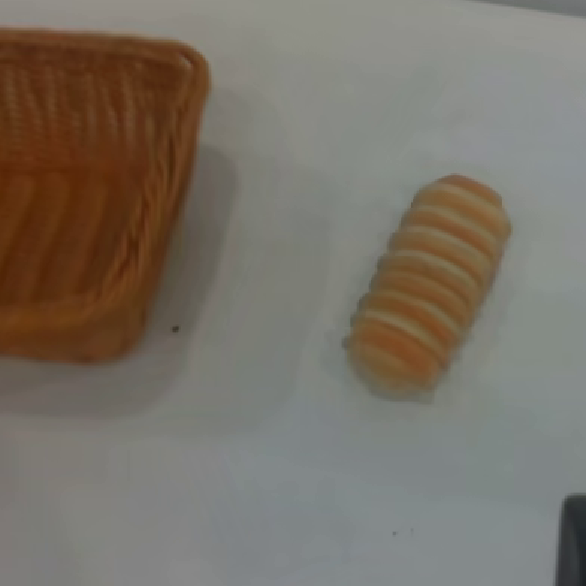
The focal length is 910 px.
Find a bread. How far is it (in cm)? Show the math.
Location: (431, 283)
Edge pixels: (378, 261), (480, 312)
Size in the image = √((480 − 378)² + (312 − 261)²) = 114 px
Actual size ≈ 6.4 cm
Depth = focal length × actual size / size in the image = 910 × 6.4 / 114 = 51.1 cm
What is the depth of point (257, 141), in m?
0.61
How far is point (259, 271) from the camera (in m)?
0.56
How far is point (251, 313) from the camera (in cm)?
54.1
